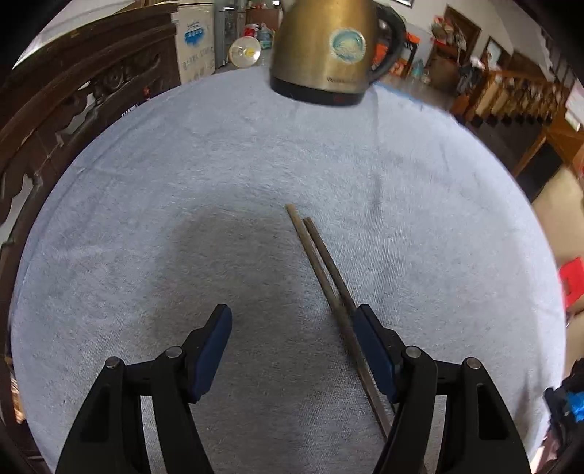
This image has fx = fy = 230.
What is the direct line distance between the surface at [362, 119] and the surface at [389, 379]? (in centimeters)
They're about 31.7 centimetres apart.
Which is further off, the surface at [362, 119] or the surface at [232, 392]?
The more distant is the surface at [362, 119].
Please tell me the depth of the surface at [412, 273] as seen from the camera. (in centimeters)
It's roughly 16.3 centimetres from the lens.
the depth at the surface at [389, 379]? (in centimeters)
The surface at [389, 379] sits about 6.7 centimetres away.
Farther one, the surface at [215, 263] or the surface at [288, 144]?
I'd go with the surface at [288, 144].
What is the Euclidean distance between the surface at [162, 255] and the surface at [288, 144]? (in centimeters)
It comes to 16.4 centimetres.
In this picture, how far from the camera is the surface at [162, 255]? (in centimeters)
14.8 centimetres or so.
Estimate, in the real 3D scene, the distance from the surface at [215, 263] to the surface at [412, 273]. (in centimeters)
About 15.3 centimetres apart.
